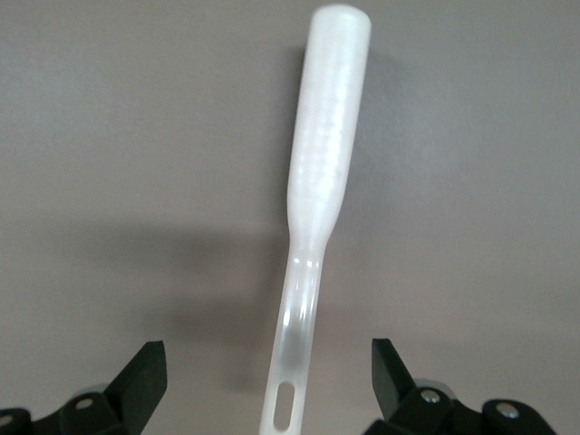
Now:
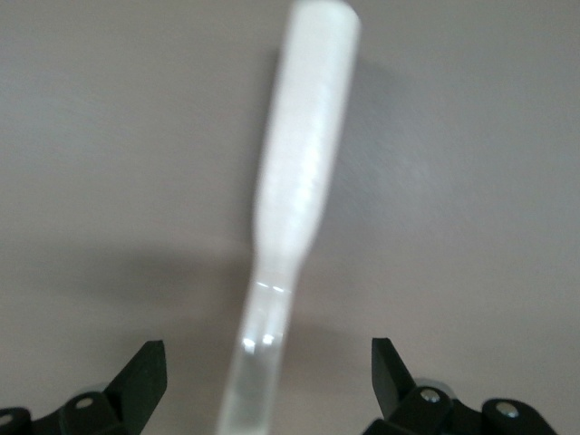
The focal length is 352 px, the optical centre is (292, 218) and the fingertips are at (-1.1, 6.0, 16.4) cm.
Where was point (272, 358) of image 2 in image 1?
[306, 329]
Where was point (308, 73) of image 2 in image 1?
[328, 77]
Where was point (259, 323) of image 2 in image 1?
[296, 298]
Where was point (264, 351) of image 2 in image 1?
[300, 322]
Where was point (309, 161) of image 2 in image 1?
[331, 153]
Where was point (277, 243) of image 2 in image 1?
[308, 226]
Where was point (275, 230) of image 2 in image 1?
[305, 215]
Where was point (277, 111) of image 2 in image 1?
[302, 111]
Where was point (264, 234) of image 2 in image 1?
[296, 219]
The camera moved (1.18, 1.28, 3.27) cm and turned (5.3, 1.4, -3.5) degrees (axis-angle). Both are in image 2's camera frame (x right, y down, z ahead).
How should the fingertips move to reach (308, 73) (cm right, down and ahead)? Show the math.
Same point in image 1: (328, 77)
Lens distortion: small
Without the rotation = (328, 77) rotated by (-5.3, -1.4, 3.5) degrees = (326, 116)
Disparity in y = 116 - 73 = 43 px
Pixels from centre = 116 - 218 = -102 px
Depth = (focal length * move down - pixels from centre * move ahead) / disparity = (352 * 1.28 - (-102) * 3.27) / 43 = (450.56 - (-333.54)) / 43 = 784.1 / 43 = 18.2 cm
Right of the camera = (x - centre x) * depth / focal length = (308 - 292) * 18.2 / 352 = 0.8 cm
Down from the camera = (y - centre y) * depth / focal length = (73 - 218) * 18.2 / 352 = -7.5 cm
Offset = (right, down, depth) - fingertips = (0.8, -7.5, 18.2) - (-1.1, 6.0, 16.4) = (1.9, -13.5, 1.8) cm
Would closing now pinch that exact spot? no
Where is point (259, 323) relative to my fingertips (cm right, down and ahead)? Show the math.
Same point in image 1: (296, 298)
Lens distortion: small
Without the rotation = (296, 298) rotated by (-5.3, -1.4, 3.5) degrees = (281, 333)
Disparity in x = 281 - 259 = 22 px
Pixels from centre = 281 - 292 = -11 px
Depth = (focal length * move right - pixels from centre * move ahead) / disparity = (352 * 1.18 - (-11) * 3.27) / 22 = (415.36 - (-35.97)) / 22 = 451.33 / 22 = 20.5 cm
Right of the camera = (x - centre x) * depth / focal length = (259 - 292) * 20.5 / 352 = -1.9 cm
Down from the camera = (y - centre y) * depth / focal length = (323 - 218) * 20.5 / 352 = 6.1 cm
Offset = (right, down, depth) - fingertips = (-1.9, 6.1, 20.5) - (-1.1, 6.0, 16.4) = (-0.8, 0.1, 4.1) cm
Would closing now pinch that exact spot? no
